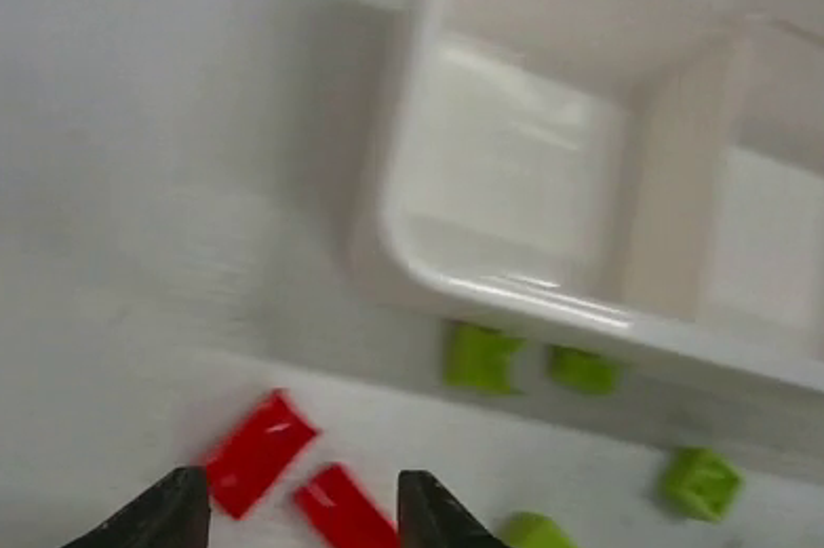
Query: Which side edge of the frame is the green lego at pixel x=700, y=481 farthest from: right or left?
(A) right (B) left
Result: B
Query: In a list sorted by increasing x-coordinate, would an object exactly at the image centre come before or after the green lego at pixel x=700, y=481?
(A) after (B) before
Result: B
Query: Nudge the red lego at pixel x=357, y=532 a little rightward in the picture: are the lime green brick at pixel x=525, y=532 and the red lego at pixel x=357, y=532 then closer together or further apart?
(A) closer together (B) further apart
Result: A
Query: If this image had been mistakenly mirrored left-to-right, on which side of the red lego at pixel x=357, y=532 would the lime green brick at pixel x=525, y=532 appear, left or right?
(A) left (B) right
Result: A
